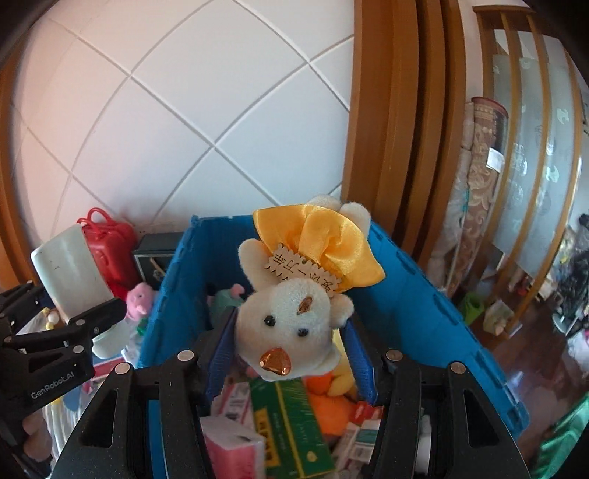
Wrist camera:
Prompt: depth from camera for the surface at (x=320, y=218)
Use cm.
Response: Roughly 12.2 cm

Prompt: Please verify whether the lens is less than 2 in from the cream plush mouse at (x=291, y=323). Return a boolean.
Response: False

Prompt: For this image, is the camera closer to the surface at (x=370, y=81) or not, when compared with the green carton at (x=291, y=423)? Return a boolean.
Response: False

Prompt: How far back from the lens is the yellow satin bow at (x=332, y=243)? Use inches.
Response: Roughly 4.7 in

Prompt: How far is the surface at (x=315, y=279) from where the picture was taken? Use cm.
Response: Roughly 11.2 cm

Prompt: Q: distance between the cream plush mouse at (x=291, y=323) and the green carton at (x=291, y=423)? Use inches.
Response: Roughly 7.5 in

